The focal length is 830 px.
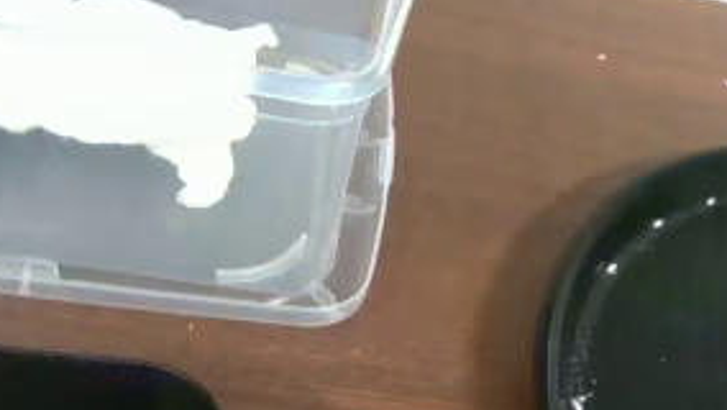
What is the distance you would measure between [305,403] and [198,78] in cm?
13.9

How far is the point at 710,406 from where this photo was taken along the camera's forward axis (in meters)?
0.291

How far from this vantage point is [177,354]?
0.948 feet

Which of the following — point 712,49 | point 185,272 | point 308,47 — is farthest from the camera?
point 712,49

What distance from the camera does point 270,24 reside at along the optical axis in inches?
17.07

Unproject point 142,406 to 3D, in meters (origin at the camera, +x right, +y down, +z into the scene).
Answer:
(-0.060, 0.055, 0.236)

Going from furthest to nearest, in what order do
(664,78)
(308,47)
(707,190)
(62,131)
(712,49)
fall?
1. (712,49)
2. (664,78)
3. (308,47)
4. (707,190)
5. (62,131)

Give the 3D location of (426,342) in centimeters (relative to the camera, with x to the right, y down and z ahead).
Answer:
(2.4, 5.1, 30.5)

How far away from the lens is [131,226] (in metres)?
0.322

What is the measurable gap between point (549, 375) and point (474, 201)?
0.378ft

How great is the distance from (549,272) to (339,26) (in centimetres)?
17.1

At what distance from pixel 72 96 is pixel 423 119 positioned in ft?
0.529

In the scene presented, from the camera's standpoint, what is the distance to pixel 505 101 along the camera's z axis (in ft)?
1.429

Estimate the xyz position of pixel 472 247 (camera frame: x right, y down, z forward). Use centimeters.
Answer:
(4.6, 1.8, 34.7)

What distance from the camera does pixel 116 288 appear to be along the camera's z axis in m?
0.303

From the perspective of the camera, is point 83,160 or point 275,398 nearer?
point 275,398

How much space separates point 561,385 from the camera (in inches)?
11.26

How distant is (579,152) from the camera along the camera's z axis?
0.410 m

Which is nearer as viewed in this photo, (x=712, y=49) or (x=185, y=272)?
(x=185, y=272)

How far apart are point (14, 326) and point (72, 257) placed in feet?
0.106

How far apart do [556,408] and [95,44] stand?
221 mm

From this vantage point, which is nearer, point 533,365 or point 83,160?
point 533,365

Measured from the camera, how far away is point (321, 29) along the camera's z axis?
0.430 m
